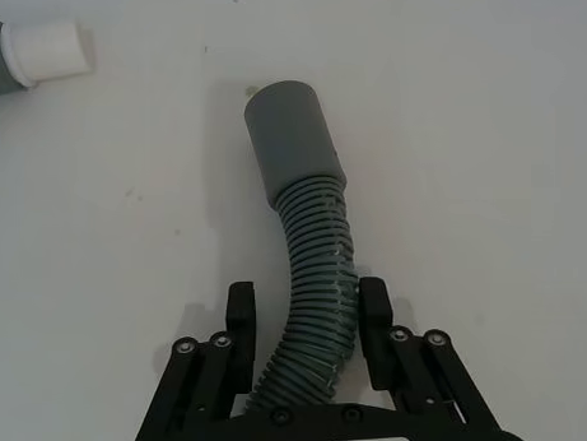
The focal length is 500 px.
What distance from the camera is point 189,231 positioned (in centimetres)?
16.5

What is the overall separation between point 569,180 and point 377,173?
6.3cm

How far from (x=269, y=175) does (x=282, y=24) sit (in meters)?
0.063

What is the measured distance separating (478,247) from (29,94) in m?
0.166

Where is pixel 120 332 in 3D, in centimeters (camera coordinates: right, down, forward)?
(-5.5, 3.5, 15.5)

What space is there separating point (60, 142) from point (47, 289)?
53mm

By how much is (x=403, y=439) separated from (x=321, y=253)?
6.3 cm

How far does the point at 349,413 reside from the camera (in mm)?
114

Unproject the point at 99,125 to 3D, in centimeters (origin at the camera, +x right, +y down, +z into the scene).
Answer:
(-6.8, -3.3, 17.8)

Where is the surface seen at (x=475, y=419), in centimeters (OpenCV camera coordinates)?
(4.5, 5.0, 12.2)

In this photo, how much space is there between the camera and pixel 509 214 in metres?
0.162

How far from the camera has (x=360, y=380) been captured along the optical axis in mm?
156

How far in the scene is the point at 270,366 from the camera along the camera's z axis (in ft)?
0.489

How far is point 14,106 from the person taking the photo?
18.2 centimetres

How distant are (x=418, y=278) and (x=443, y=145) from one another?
0.047 metres

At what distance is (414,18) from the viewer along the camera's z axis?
7.40 inches

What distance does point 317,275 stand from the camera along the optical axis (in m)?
0.154

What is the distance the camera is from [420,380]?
0.437 feet
